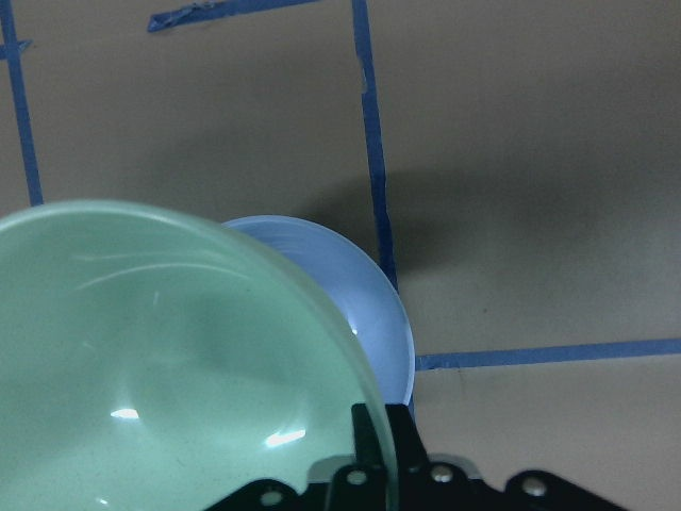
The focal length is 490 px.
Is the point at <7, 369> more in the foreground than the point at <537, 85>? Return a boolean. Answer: true
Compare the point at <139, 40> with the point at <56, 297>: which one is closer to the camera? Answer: point at <56, 297>
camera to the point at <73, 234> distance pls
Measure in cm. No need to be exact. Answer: 15
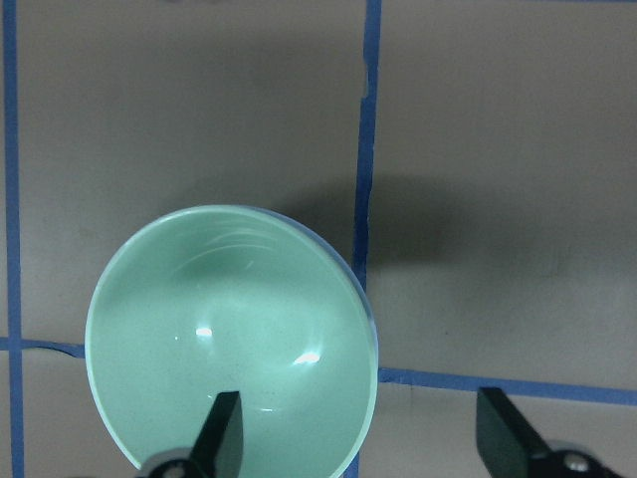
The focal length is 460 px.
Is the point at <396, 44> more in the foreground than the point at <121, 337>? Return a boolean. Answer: false
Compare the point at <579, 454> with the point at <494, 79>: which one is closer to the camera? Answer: point at <579, 454>
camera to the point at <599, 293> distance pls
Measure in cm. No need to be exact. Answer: 29
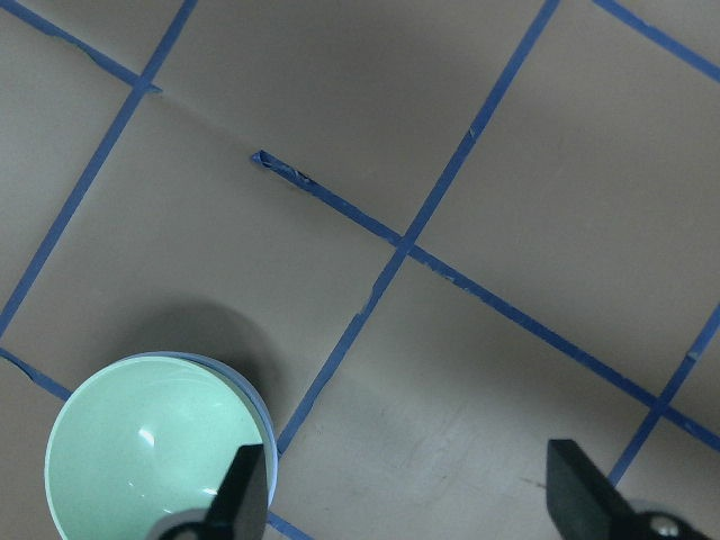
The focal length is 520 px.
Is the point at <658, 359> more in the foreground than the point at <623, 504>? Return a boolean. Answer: false
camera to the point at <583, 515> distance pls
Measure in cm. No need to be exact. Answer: 12
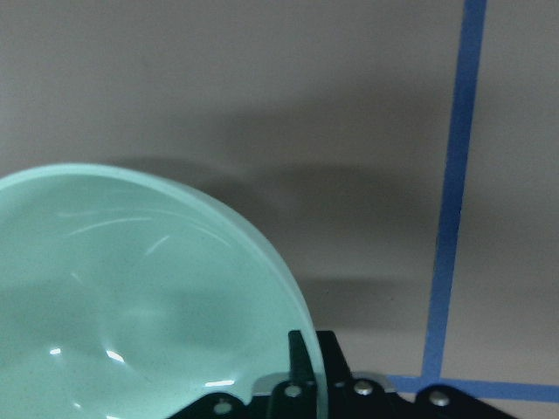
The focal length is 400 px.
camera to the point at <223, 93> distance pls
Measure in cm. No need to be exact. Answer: 18
